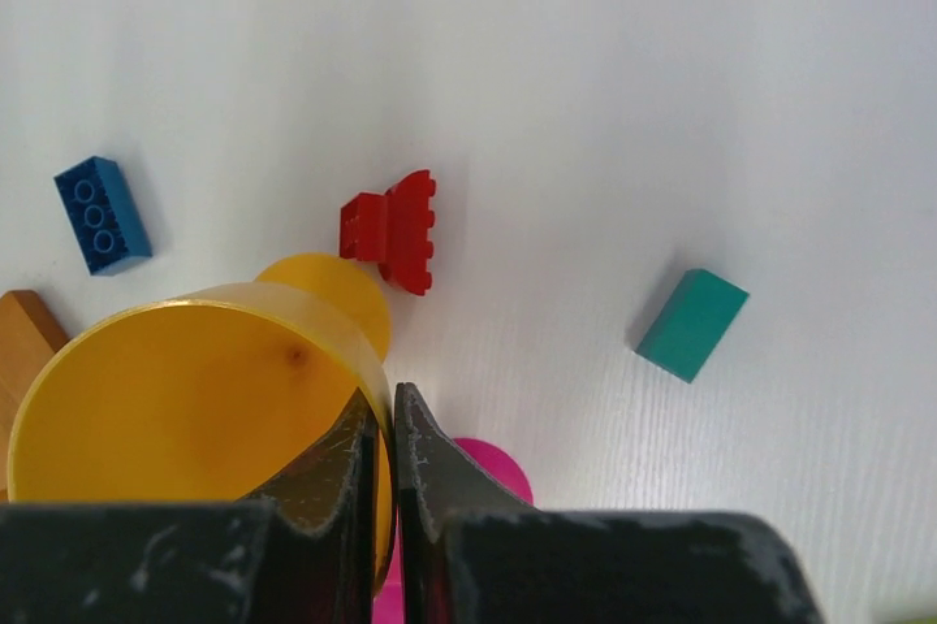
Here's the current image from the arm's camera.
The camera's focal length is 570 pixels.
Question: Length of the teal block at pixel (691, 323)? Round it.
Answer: ~5 cm

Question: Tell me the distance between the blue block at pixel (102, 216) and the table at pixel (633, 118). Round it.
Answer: ~30 cm

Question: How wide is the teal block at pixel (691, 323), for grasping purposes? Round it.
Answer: ~3 cm

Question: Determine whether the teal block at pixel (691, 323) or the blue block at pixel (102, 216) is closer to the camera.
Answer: the teal block

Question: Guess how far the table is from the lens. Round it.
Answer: ~29 cm

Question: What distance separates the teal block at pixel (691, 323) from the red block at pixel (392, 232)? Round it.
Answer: ~15 cm

